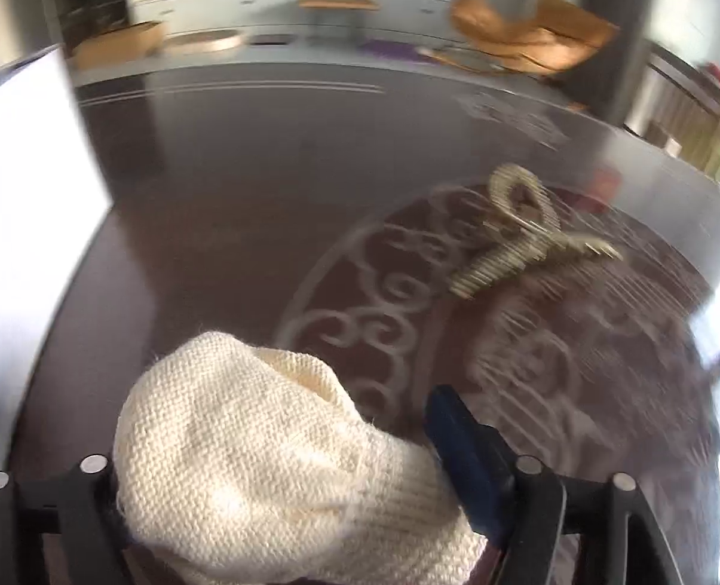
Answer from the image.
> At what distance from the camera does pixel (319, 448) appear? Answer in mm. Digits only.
79
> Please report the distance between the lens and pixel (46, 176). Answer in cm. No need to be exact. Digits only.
11
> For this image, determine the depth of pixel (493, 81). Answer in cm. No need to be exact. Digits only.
174
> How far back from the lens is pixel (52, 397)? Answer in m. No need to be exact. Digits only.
0.10
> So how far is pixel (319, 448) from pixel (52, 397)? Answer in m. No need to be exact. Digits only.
0.11
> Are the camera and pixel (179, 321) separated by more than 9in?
No
